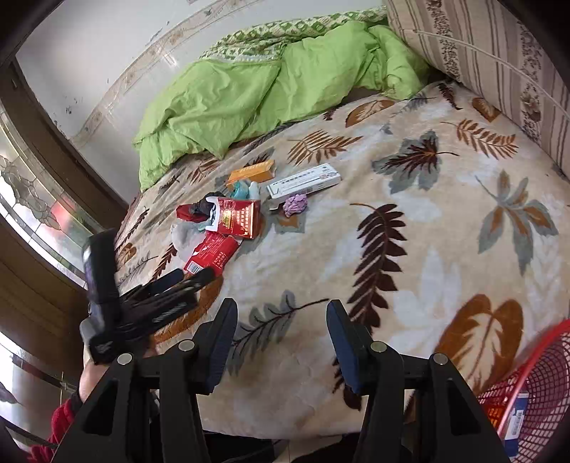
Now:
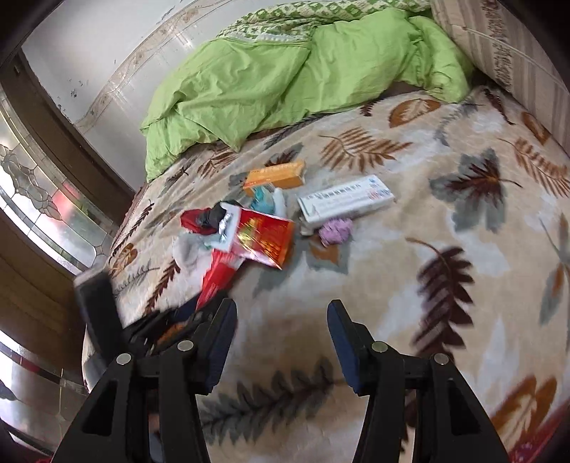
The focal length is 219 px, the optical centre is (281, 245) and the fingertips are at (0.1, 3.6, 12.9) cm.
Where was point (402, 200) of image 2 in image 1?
[347, 178]
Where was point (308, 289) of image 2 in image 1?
[275, 247]
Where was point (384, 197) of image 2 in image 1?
[332, 177]
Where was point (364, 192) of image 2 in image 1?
[316, 175]
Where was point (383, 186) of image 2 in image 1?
[333, 169]
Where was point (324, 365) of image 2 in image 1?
[288, 295]
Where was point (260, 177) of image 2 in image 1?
[239, 175]
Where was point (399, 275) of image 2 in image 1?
[343, 228]
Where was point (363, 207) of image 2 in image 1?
[315, 185]
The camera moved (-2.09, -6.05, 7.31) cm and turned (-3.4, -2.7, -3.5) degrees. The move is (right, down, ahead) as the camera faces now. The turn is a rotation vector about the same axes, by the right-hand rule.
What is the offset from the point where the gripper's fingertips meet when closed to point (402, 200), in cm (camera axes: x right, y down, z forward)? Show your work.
Match in image 1: (347, 178)
Lens distortion: too large to triangulate
Depth by eye ≈ 22.9 cm
Right of the camera ≈ 14.5 cm
Down from the camera ≈ -5.4 cm
From the fingertips = (right, down, depth) − fingertips = (14.5, -5.4, 22.9) − (0.1, 3.6, 12.9) = (14.4, -9.0, 10.0) cm
Would the fingertips close on that exact spot? no
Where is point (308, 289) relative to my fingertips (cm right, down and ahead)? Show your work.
Match in image 1: (275, 247)
Lens distortion: small
Without the rotation = (275, 247) rotated by (3.4, 2.7, 3.5) degrees = (286, 234)
Shift in y = 234 − 289 = -55 px
Pixels from centre = 234 − 245 = -11 px
Depth = (focal length × move down − pixels from centre × move ahead) ÷ shift = (219 × (-6.05) − (-11) × 7.31) ÷ (-55) = (-1324.95 − (-80.41)) ÷ (-55) = -1244.54 ÷ (-55) = 22.6 cm
Right of the camera = (x − centre x) × depth ÷ focal length = (308 − 281) × 22.6 ÷ 219 = 2.8 cm
Down from the camera = (y − centre y) × depth ÷ focal length = (289 − 245) × 22.6 ÷ 219 = 4.5 cm
From the fingertips = (right, down, depth) − fingertips = (2.8, 4.5, 22.6) − (0.1, 3.6, 12.9) = (2.7, 0.9, 9.7) cm
Would the fingertips close on that exact spot? no
